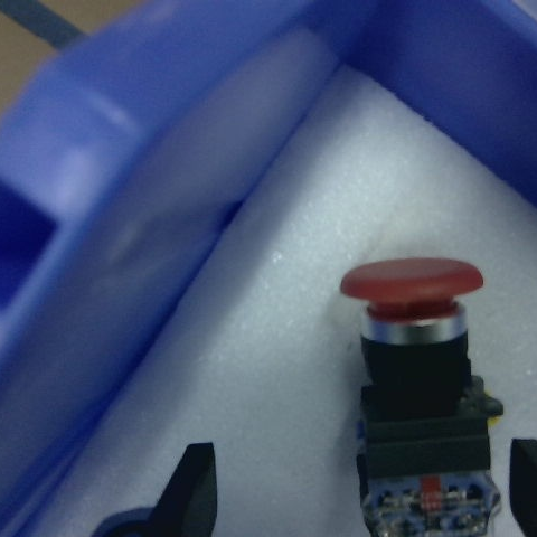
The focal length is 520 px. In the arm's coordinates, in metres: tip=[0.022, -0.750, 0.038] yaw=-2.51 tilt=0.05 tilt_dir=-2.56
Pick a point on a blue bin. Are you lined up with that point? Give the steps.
Blue bin: pixel (87, 223)
Where the gripper would land: (358, 456)
Error right in the picture ≈ -0.037 m
Error up in the picture ≈ 0.075 m
Picture right, in the arm's axes = (cos(yaw), sin(yaw)) = (cos(-2.51), sin(-2.51)) = (-0.807, -0.590)
Picture up, in the arm's axes = (-sin(yaw), cos(yaw)) = (0.590, -0.807)
Move = error right · picture right + error up · picture up = -0.037 · (-0.807, -0.590) + 0.075 · (0.590, -0.807) = (0.074, -0.039) m
Goal = tip + move = (0.022, -0.750) + (0.074, -0.039) = (0.096, -0.789) m
Length of the move = √(0.074² + (-0.039)²) = 0.084 m
Lined up (within 0.02 m)? 0.084 ≥ 0.02, so no
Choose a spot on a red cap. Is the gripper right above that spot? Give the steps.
Red cap: pixel (418, 288)
Where the gripper would land: (358, 456)
Error right in the picture ≈ 0.013 m
Error up in the picture ≈ 0.056 m
Picture right, in the arm's axes = (cos(yaw), sin(yaw)) = (cos(-2.51), sin(-2.51)) = (-0.807, -0.590)
Picture up, in the arm's axes = (-sin(yaw), cos(yaw)) = (0.590, -0.807)
Move = error right · picture right + error up · picture up = 0.013 · (-0.807, -0.590) + 0.056 · (0.590, -0.807) = (0.023, -0.053) m
Goal = tip + move = (0.022, -0.750) + (0.023, -0.053) = (0.045, -0.803) m
Length of the move = √(0.023² + (-0.053)²) = 0.058 m
Lined up (within 0.02 m)? 0.058 ≥ 0.02, so no
